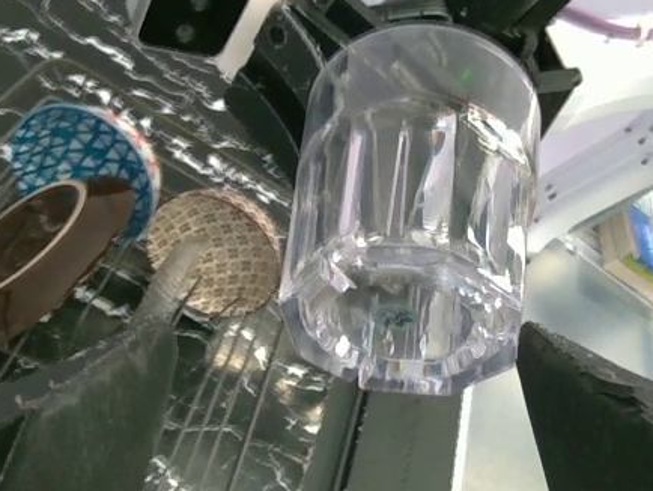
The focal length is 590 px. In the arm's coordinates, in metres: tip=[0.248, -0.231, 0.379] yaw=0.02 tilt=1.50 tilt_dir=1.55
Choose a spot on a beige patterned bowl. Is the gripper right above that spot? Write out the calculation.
Beige patterned bowl: at (239, 268)
Spot straight below the gripper: (319, 352)
Error right in the picture ≈ 0.067 m, ignoring height (the point only appears left of the landing spot because of the viewpoint)
Error up in the picture ≈ 0.206 m
Picture right, in the arm's axes = (cos(yaw), sin(yaw)) = (cos(0.02), sin(0.02)) = (1.000, 0.020)
Picture up, in the arm's axes = (-sin(yaw), cos(yaw)) = (-0.020, 1.000)
Move = error right · picture right + error up · picture up = 0.067 · (1.000, 0.020) + 0.206 · (-0.020, 1.000) = (0.063, 0.207) m
Goal = tip + move = (0.248, -0.231) + (0.063, 0.207) = (0.311, -0.024) m
Distance to move = √(0.063² + 0.207²) = 0.216 m
Lined up (within 0.02 m)? 0.216 ≥ 0.02, so no
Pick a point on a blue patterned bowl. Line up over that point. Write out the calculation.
Blue patterned bowl: at (62, 140)
Spot straight below the gripper: (319, 352)
Error right in the picture ≈ -0.092 m
Error up in the picture ≈ 0.264 m
Picture right, in the arm's axes = (cos(yaw), sin(yaw)) = (cos(0.02), sin(0.02)) = (1.000, 0.020)
Picture up, in the arm's axes = (-sin(yaw), cos(yaw)) = (-0.020, 1.000)
Move = error right · picture right + error up · picture up = -0.092 · (1.000, 0.020) + 0.264 · (-0.020, 1.000) = (-0.097, 0.262) m
Goal = tip + move = (0.248, -0.231) + (-0.097, 0.262) = (0.151, 0.031) m
Distance to move = √((-0.097)² + 0.262²) = 0.279 m
Lined up before moving (within 0.02 m)? 0.279 ≥ 0.02, so no
